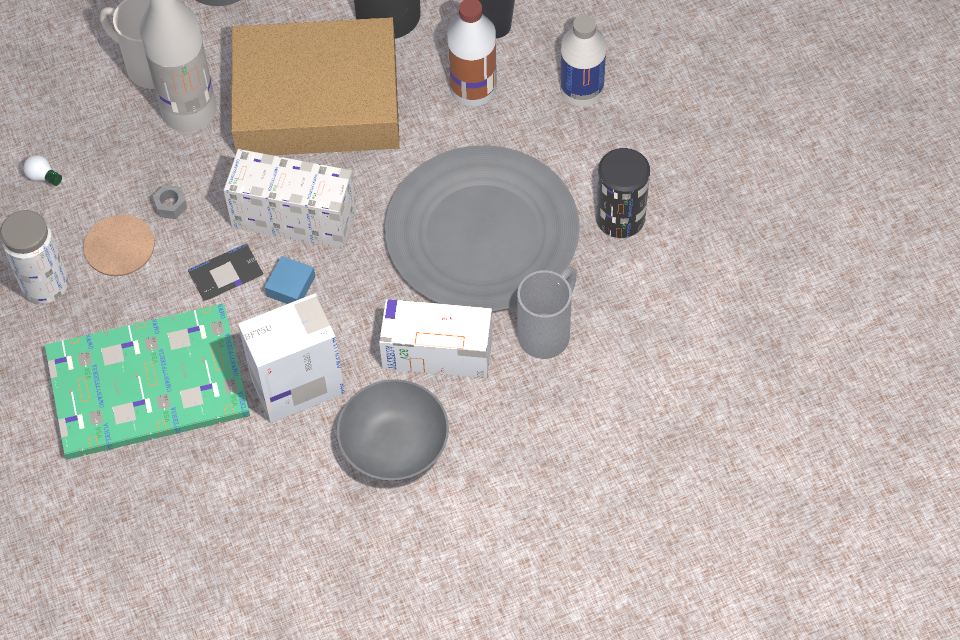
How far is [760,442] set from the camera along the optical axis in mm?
2593

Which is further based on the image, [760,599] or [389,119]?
[389,119]

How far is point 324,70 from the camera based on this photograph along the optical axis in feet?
9.187

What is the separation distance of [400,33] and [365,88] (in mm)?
149

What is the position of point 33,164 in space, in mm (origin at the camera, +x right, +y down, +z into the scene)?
(-594, -207, 2772)

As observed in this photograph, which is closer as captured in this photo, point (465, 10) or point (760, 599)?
point (760, 599)

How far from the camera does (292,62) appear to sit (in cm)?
280.7

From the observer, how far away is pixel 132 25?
2.853 metres

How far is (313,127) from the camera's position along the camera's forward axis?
2758mm

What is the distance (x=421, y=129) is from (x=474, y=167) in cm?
10.1

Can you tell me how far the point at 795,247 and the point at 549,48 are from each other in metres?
0.454

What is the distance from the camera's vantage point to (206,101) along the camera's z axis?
9.183ft

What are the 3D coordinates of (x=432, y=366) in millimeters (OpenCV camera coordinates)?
(-60, 59, 2630)

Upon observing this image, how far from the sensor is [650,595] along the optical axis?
8.195 ft

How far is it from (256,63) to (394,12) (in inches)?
8.02

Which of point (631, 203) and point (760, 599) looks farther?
point (631, 203)

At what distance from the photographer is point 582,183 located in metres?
2.782
